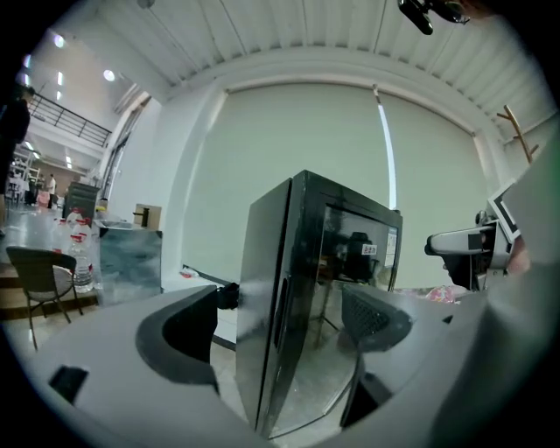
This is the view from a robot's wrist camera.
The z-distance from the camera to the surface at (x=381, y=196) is 83.9 cm.
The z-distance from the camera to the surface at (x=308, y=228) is 17.6 cm.
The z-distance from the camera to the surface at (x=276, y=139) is 102.7 cm.
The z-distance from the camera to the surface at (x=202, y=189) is 111.2 cm.
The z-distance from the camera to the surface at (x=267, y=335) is 18.9 cm.
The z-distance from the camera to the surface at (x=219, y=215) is 105.4 cm.
